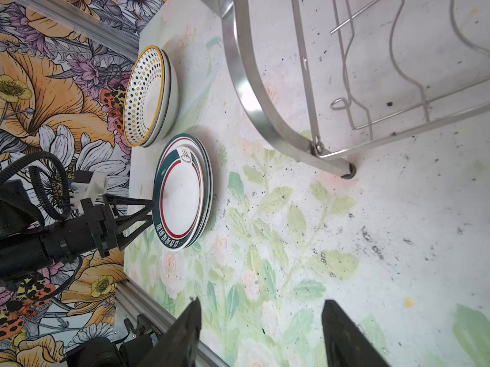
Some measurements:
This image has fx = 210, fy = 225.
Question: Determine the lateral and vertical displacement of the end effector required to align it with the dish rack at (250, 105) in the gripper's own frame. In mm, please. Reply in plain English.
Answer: Shift it 5 mm to the left and 77 mm up.

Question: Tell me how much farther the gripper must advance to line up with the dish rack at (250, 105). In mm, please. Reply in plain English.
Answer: Something like 63 mm.

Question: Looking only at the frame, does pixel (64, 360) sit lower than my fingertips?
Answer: Yes.

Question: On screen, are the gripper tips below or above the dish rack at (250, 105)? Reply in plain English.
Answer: In the image, the gripper tips are below the dish rack at (250, 105).

